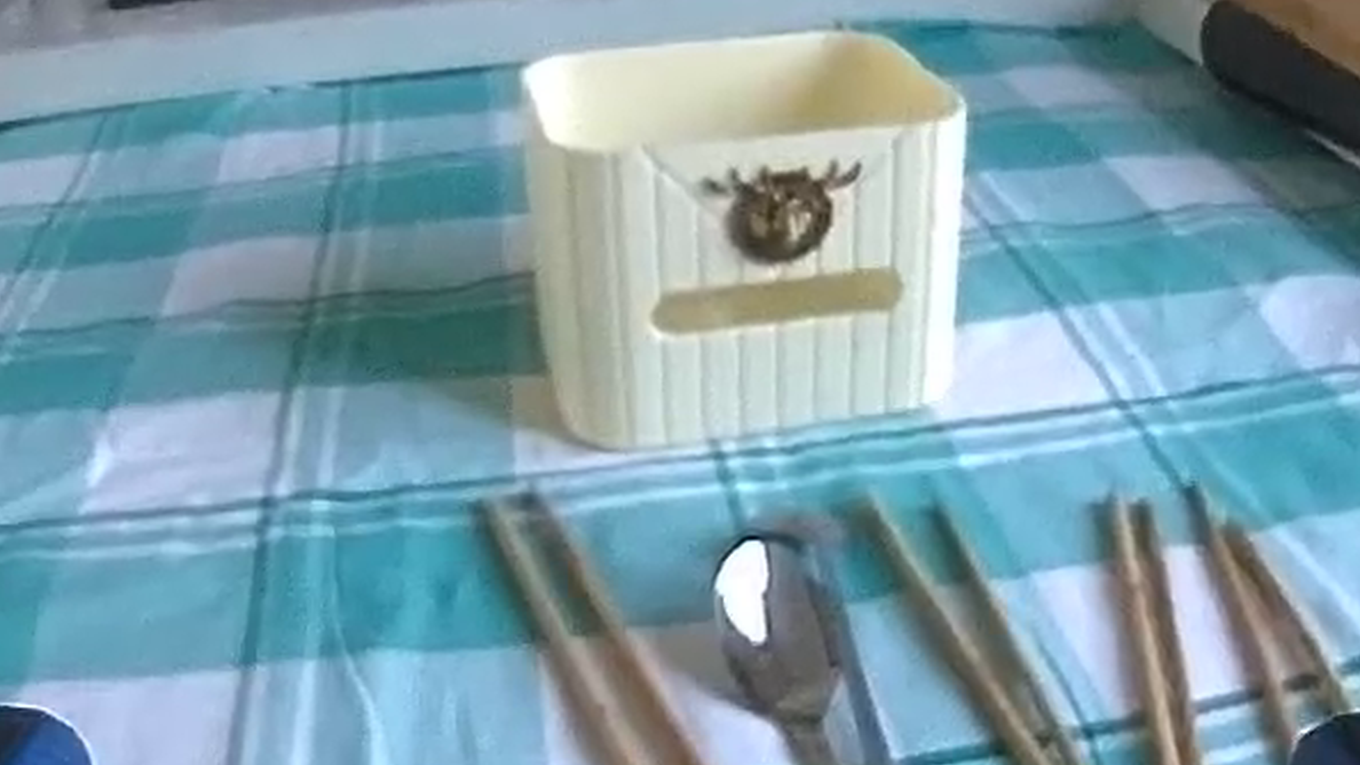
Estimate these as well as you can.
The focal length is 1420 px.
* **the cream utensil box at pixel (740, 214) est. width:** 161 millimeters
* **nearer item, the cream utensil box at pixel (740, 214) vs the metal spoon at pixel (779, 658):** the metal spoon
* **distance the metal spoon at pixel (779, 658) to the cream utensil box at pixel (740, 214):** 168 millimeters
